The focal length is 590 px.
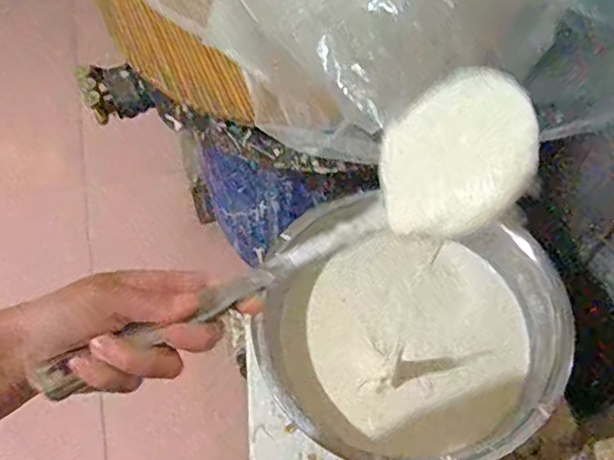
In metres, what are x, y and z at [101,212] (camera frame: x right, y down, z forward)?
(-0.336, -0.025, 0.972)

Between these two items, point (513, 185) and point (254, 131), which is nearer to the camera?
point (513, 185)

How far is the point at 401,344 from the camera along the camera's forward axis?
0.782 metres

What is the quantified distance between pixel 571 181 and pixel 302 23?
14.89 inches

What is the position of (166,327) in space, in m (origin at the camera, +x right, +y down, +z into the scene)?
(-0.087, 0.062, 0.363)

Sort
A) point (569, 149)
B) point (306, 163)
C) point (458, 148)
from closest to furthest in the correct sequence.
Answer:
point (458, 148) < point (569, 149) < point (306, 163)

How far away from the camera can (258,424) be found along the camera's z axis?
800 mm

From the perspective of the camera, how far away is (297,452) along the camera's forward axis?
0.772 metres

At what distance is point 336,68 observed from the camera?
706mm

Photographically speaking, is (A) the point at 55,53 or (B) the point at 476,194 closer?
(B) the point at 476,194

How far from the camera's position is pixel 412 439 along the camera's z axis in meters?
0.749

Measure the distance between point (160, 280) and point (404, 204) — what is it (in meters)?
0.169

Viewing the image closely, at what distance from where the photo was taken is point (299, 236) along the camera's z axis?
81.1 cm

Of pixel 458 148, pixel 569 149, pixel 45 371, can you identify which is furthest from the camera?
pixel 569 149

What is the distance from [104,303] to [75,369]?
1.79 inches

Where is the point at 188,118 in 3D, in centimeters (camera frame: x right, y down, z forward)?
(-16.1, -14.7, 82.5)

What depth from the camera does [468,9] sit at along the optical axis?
0.828 meters

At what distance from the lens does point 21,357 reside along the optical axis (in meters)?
0.355

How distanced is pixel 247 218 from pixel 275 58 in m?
0.212

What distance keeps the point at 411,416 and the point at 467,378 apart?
89 mm

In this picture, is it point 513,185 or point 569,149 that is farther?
point 569,149

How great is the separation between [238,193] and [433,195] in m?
0.468

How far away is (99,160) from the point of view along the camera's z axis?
94.4 centimetres
